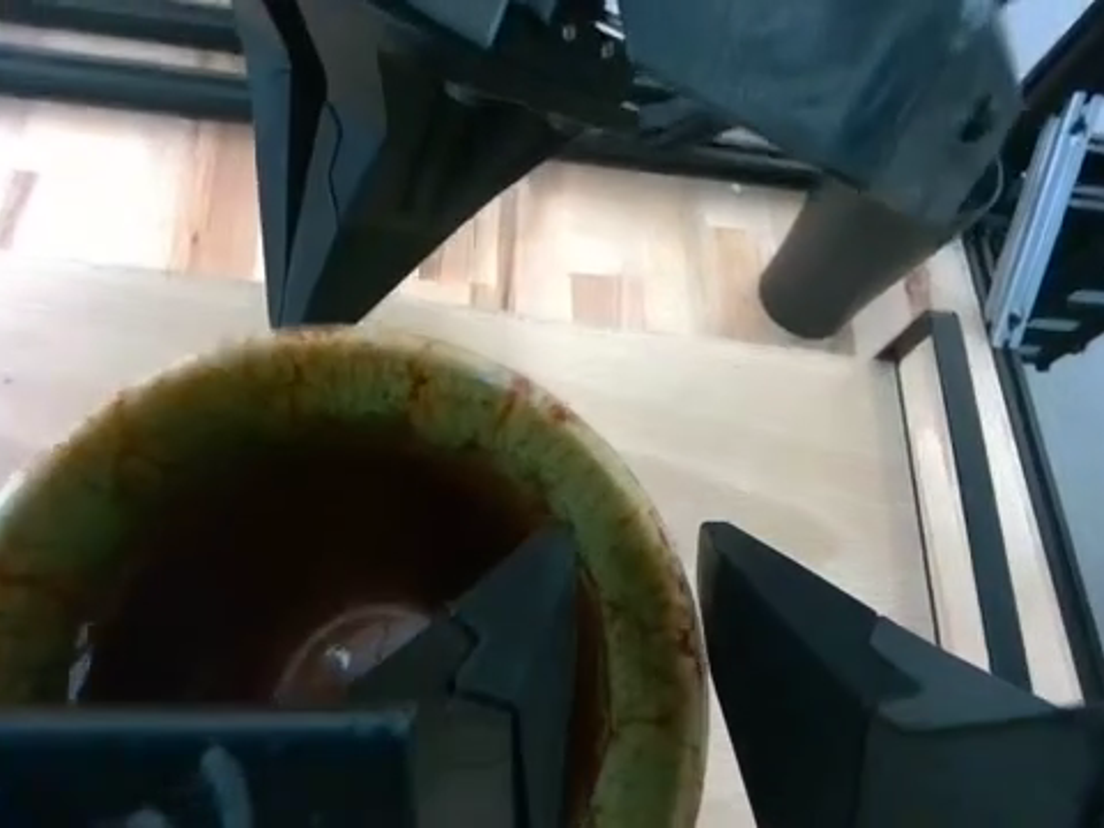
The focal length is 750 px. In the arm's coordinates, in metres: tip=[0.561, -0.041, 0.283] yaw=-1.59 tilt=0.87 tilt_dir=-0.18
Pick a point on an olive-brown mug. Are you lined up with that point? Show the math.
Olive-brown mug: pixel (290, 530)
Going straight down, the gripper lands at: (641, 550)
Error right in the picture ≈ -0.053 m
Error up in the picture ≈ 0.006 m
Picture right, in the arm's axes = (cos(yaw), sin(yaw)) = (cos(-1.59), sin(-1.59)) = (-0.019, -1.000)
Picture up, in the arm's axes = (-sin(yaw), cos(yaw)) = (1.000, -0.019)
Move = error right × picture right + error up × picture up = -0.053 × (-0.019, -1.000) + 0.006 × (1.000, -0.019) = (0.007, 0.053) m
Goal = tip + move = (0.561, -0.041) + (0.007, 0.053) = (0.568, 0.012) m
Length of the move = √(0.007² + 0.053²) = 0.053 m
Lined up (within 0.02 m)? 0.053 ≥ 0.02, so no
